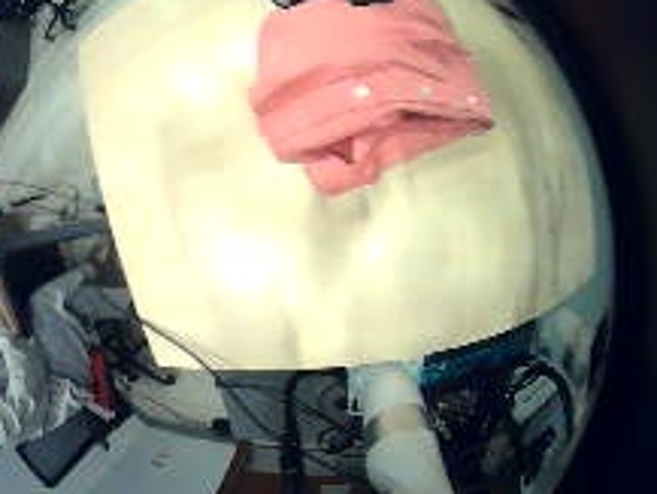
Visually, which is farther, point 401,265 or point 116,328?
point 116,328

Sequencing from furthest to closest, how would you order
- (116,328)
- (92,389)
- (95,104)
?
1. (116,328)
2. (92,389)
3. (95,104)

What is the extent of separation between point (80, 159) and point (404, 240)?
180.1 centimetres

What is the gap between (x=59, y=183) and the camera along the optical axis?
2.638 feet

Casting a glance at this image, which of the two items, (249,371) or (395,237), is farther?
(249,371)

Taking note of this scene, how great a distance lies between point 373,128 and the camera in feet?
0.761

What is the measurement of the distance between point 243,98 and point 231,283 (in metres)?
0.264

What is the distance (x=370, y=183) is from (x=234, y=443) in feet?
5.887

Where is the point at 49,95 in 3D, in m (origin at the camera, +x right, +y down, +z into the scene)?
(-1.907, -1.425, 0.663)

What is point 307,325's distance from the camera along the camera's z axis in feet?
1.075

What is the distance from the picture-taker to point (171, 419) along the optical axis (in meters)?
1.166

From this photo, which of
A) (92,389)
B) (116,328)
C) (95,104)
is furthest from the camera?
(116,328)

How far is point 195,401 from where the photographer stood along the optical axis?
116.1 cm

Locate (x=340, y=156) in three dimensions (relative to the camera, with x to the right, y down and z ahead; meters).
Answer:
(0.018, -0.095, 0.249)

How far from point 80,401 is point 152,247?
3.245ft

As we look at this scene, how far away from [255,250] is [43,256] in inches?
74.33

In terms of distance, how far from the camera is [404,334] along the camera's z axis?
0.343 m

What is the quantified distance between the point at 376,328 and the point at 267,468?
154.0cm

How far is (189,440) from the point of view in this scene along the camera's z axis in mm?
1087

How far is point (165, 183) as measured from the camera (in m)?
0.273

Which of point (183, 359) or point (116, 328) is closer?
point (183, 359)

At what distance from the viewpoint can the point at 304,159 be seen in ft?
0.871

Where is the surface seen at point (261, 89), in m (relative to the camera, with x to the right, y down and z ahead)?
(-0.053, -0.173, 0.219)
